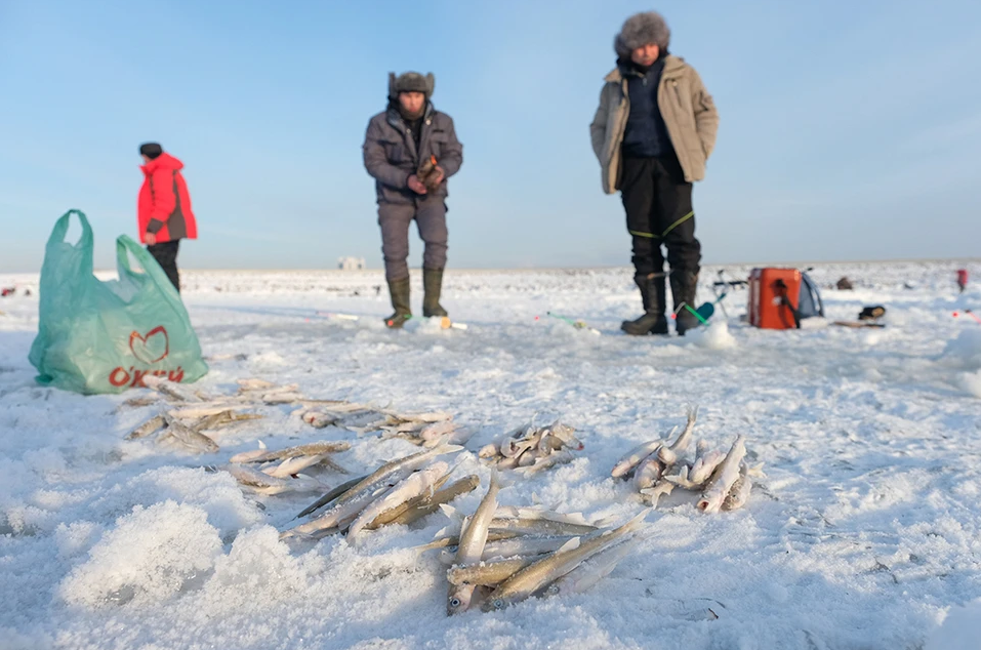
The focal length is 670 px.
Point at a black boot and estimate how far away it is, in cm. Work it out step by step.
Pixel: (686, 297)
Opposite edges: (684, 271), (684, 334)
Span in pixels = 334 - 271 = 63 px
Real span ≈ 36.4 cm
Depth = focal length * real span / span in pixels = 670 * 36.4 / 63 = 387.1 cm
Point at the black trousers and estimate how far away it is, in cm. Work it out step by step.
Pixel: (659, 215)
Opposite edges: (646, 158), (672, 271)
Span in pixels = sqrt((672 - 646)^2 + (271 - 158)^2) = 116 px
Real span ≈ 66.3 cm
Depth = focal length * real span / span in pixels = 670 * 66.3 / 116 = 382.9 cm
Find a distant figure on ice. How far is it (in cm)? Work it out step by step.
Pixel: (657, 162)
Opposite edges: (645, 14), (666, 331)
Span in pixels = sqrt((666 - 645)^2 + (331 - 14)^2) = 318 px
Real span ≈ 179.5 cm
Depth = focal length * real span / span in pixels = 670 * 179.5 / 318 = 378.2 cm
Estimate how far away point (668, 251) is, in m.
3.85
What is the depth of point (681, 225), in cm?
375.3
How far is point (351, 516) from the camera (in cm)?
133.1
